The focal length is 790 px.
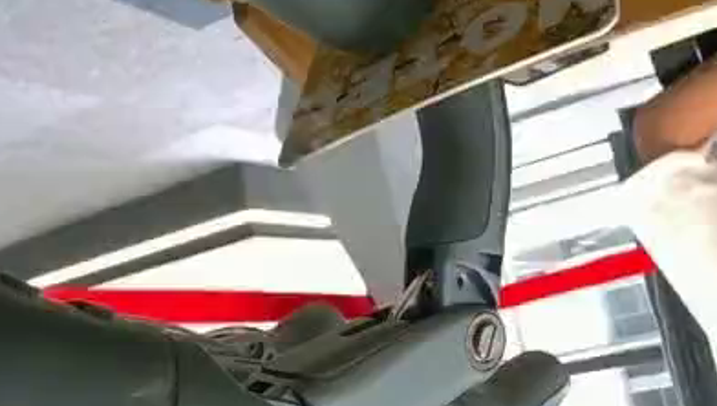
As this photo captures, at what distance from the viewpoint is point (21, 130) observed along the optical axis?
2.475 metres

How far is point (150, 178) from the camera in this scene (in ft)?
10.380

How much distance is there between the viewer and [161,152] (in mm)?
2908

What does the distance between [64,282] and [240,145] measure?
3.290 ft

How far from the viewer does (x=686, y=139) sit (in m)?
0.847

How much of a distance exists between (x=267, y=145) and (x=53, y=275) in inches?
41.71

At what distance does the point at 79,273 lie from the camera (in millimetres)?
3320

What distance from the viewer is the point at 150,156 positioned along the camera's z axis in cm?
291.6

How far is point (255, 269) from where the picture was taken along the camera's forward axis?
3241 mm

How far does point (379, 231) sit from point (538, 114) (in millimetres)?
1992

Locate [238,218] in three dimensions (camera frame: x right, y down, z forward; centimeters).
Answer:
(-45.5, 5.7, 311.8)

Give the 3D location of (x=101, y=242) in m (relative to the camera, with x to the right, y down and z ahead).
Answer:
(-1.013, 0.153, 3.252)

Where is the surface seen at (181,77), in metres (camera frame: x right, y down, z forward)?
(-0.499, -0.361, 2.304)

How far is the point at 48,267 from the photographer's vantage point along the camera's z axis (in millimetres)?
3335

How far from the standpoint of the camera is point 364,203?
50.92 inches
